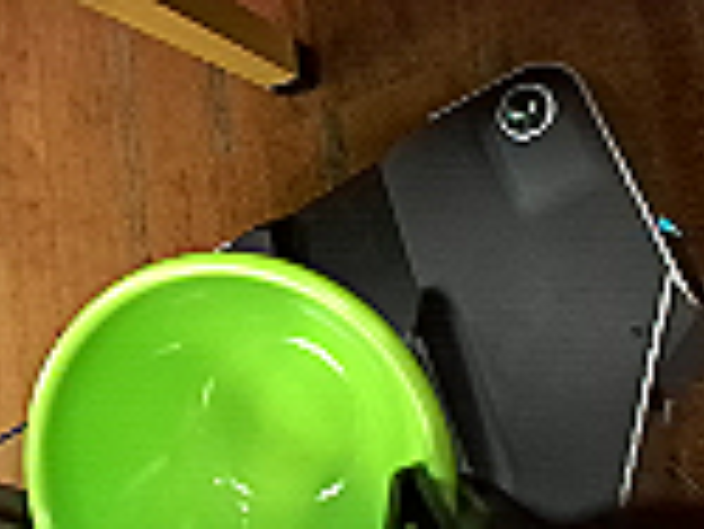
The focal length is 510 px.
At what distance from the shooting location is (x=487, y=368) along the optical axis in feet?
1.61

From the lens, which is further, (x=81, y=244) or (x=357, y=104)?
(x=81, y=244)

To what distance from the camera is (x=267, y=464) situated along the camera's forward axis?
0.537ft

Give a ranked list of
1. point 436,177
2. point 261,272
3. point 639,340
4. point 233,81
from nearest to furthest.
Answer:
1. point 261,272
2. point 639,340
3. point 436,177
4. point 233,81

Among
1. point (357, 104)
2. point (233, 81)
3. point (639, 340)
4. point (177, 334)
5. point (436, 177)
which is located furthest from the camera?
point (233, 81)

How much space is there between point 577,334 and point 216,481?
0.38 meters

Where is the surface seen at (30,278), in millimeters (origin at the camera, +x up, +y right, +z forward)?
(-42, -947, 1515)

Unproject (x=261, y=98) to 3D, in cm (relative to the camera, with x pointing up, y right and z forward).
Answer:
(34.0, -18.3, 104.1)

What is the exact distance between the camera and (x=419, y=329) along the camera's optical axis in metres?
0.51

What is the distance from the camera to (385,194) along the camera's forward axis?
2.056ft

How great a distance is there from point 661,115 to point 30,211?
5.262ft

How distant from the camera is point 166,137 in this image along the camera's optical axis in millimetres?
1199

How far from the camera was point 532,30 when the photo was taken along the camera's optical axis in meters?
0.76

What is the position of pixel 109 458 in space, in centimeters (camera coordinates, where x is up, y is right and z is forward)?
(-5.9, -7.3, 15.5)

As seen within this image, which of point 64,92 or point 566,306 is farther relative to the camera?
point 64,92

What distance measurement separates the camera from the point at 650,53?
0.68 meters

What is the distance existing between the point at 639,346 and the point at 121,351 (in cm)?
41.0

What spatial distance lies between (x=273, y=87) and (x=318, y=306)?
37.92 inches

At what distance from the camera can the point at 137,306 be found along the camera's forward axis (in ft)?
0.49

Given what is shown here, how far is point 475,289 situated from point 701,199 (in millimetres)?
368

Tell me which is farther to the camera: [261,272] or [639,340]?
[639,340]

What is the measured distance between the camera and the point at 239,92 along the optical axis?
3.533 feet

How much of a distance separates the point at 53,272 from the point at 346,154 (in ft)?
3.31
